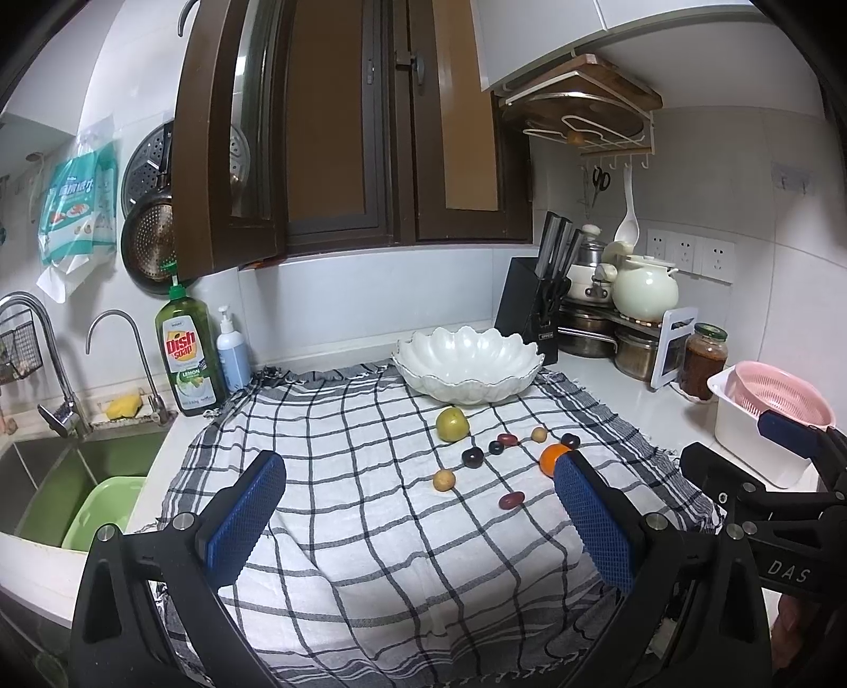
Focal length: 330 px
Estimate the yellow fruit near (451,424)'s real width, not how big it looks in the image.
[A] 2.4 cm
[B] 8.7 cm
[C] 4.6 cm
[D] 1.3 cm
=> [C] 4.6 cm
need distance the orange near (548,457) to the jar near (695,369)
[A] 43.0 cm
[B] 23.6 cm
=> [A] 43.0 cm
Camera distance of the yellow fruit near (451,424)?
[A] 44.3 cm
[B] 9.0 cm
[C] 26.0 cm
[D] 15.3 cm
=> [A] 44.3 cm
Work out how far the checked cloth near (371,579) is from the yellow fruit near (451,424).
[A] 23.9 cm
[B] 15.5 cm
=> [A] 23.9 cm
